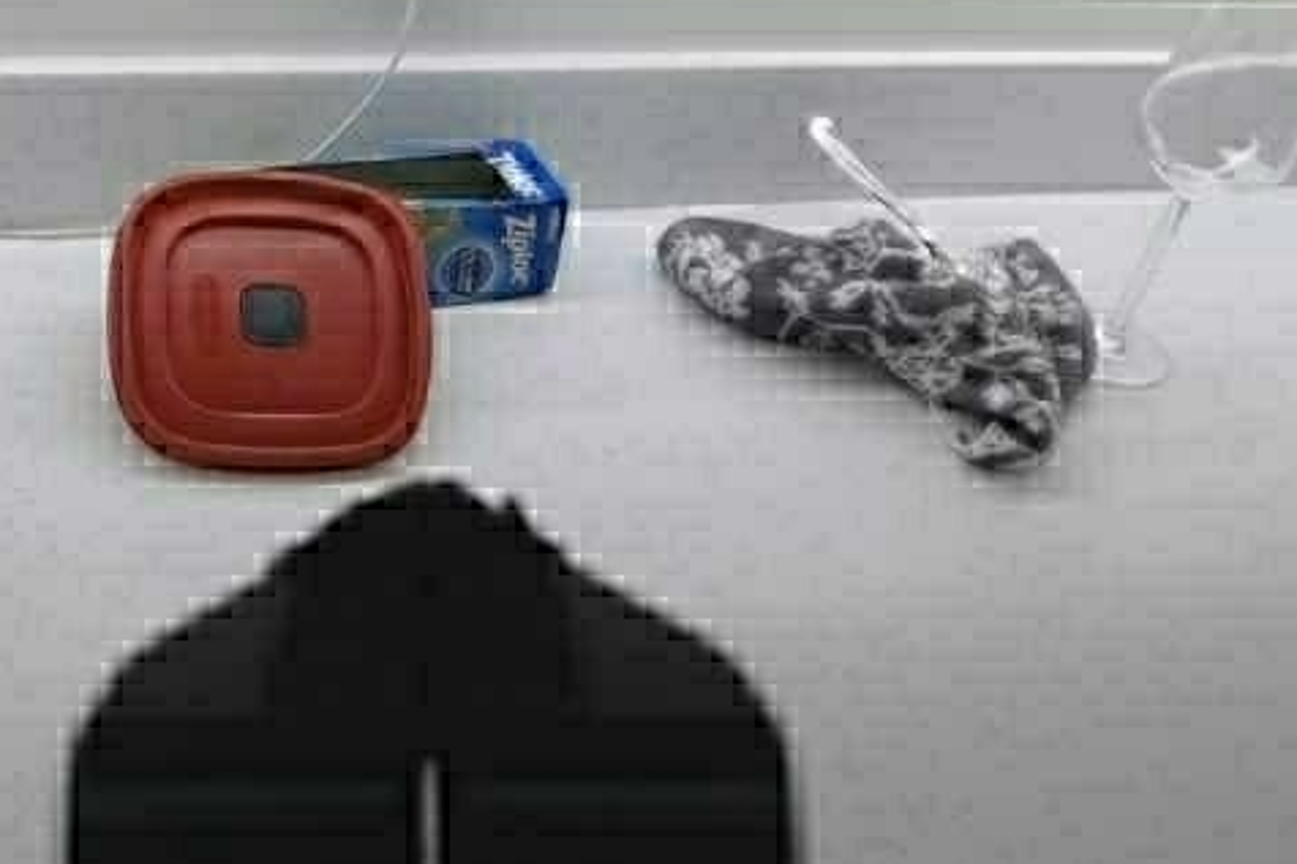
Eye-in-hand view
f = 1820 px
1. Give me the width of the red square lid, please. Report lengths in meters. Number only.
0.137
